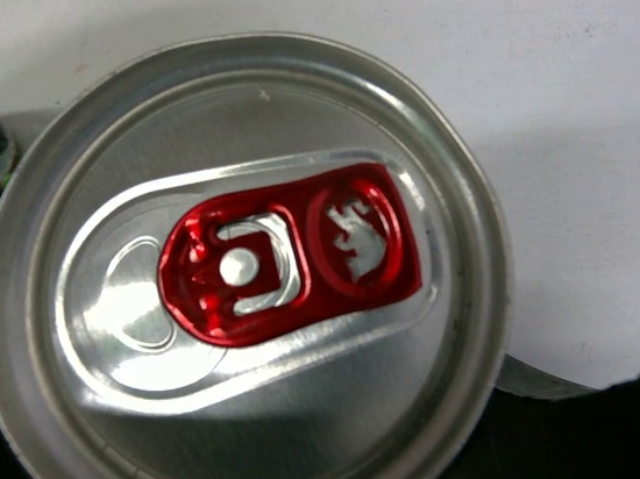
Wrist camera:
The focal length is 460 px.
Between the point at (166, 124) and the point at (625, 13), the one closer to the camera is the point at (166, 124).
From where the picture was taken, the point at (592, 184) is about 18 cm away.
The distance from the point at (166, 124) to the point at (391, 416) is 4 cm.
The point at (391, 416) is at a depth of 3 cm.
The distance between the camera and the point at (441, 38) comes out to 19 cm.
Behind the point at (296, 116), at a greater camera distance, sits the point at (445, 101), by 13 cm.
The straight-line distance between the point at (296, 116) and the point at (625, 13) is 20 cm.
